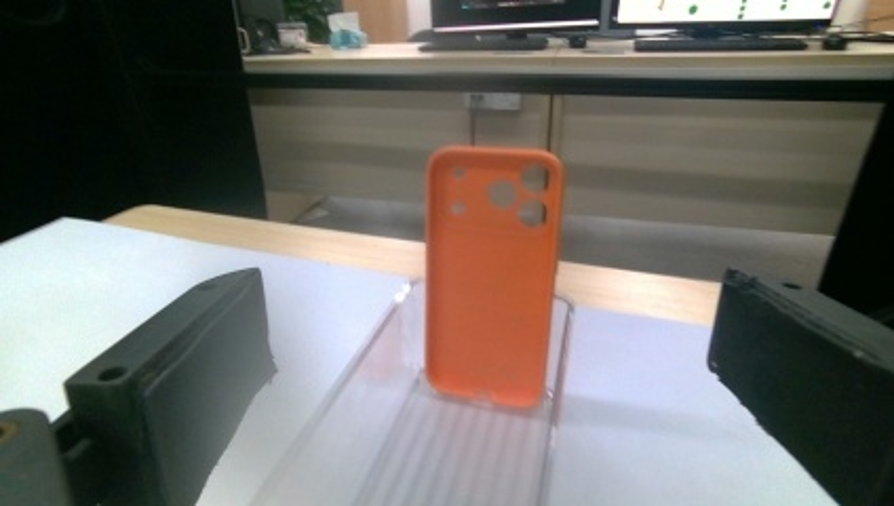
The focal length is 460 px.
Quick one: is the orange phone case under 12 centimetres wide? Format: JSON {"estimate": true}
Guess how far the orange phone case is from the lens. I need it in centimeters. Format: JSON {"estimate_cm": 25.3}
